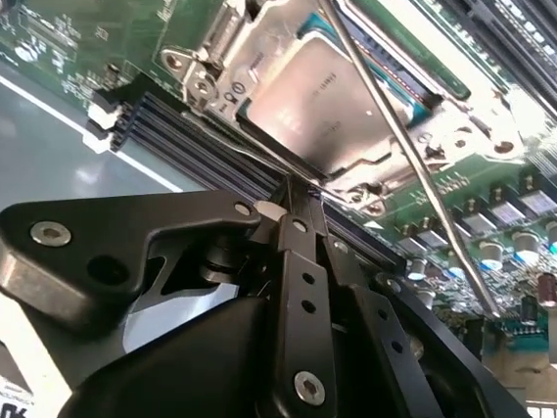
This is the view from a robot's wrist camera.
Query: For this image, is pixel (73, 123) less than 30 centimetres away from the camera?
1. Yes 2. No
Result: 1
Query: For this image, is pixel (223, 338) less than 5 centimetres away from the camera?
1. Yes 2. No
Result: 2
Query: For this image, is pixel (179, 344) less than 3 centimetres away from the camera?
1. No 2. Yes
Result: 1
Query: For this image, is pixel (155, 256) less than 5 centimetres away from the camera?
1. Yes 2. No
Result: 2
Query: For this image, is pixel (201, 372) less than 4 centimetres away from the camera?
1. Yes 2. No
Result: 2
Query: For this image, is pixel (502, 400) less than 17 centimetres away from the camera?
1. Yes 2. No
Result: 1
